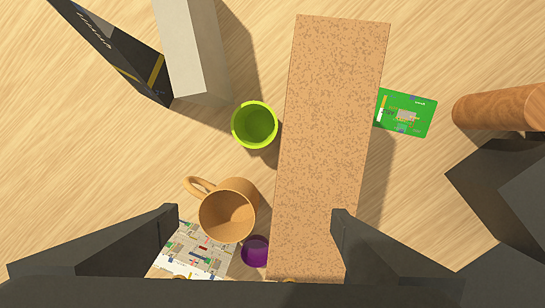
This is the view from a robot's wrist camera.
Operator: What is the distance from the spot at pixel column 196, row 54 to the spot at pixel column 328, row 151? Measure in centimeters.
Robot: 14
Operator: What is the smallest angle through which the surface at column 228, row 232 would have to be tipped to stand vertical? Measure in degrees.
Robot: 1
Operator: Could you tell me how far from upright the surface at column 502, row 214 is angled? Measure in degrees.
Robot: 0
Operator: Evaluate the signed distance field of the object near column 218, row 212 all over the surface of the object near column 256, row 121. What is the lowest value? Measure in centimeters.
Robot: 6
